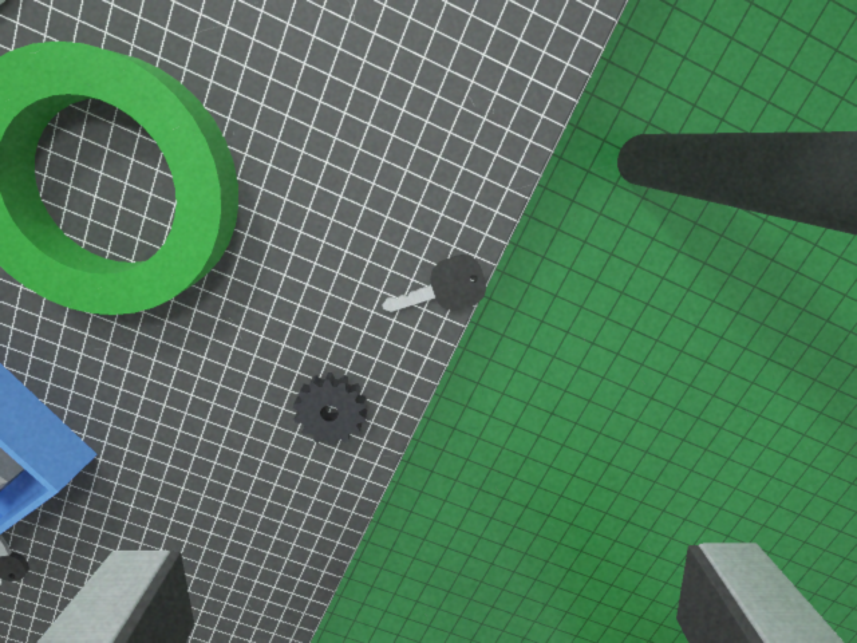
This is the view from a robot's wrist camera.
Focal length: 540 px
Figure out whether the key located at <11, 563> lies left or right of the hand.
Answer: left
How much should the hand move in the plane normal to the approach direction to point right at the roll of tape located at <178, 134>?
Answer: left by 10.6 cm and up by 7.2 cm
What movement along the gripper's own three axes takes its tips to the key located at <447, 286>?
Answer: right by 0.9 cm, up by 0.1 cm and forward by 19.3 cm
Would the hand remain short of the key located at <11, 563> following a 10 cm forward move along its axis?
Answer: yes
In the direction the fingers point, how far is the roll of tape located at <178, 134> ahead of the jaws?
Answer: 17.1 cm
